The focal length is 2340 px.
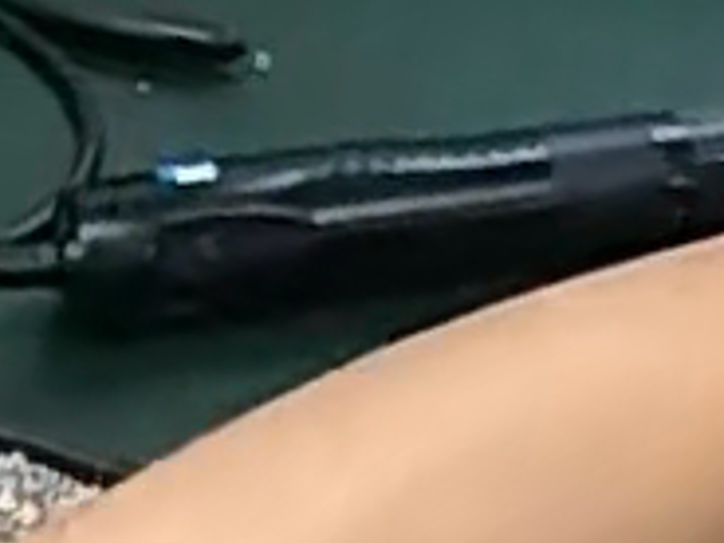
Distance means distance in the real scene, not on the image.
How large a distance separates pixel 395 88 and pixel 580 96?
0.262ft

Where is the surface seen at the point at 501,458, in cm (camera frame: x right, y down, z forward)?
(2.1, 2.8, 34.7)

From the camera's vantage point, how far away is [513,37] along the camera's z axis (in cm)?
77.2

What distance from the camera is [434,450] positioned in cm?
34.8

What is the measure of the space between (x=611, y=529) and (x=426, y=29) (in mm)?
426

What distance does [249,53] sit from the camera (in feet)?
2.32

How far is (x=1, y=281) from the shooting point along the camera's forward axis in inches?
23.46

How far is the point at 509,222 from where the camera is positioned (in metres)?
0.64

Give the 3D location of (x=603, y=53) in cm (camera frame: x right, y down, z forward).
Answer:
(8.1, -7.3, 77.9)

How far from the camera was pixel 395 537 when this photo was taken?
346 millimetres

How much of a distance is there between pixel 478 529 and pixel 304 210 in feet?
0.89

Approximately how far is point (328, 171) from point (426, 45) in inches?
5.98

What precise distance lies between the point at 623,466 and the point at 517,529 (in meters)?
0.02

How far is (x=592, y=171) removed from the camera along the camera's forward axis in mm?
646

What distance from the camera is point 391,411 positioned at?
0.36 meters

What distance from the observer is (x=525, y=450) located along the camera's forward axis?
347 millimetres

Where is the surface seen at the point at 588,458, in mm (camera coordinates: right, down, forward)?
(34, 28, 348)
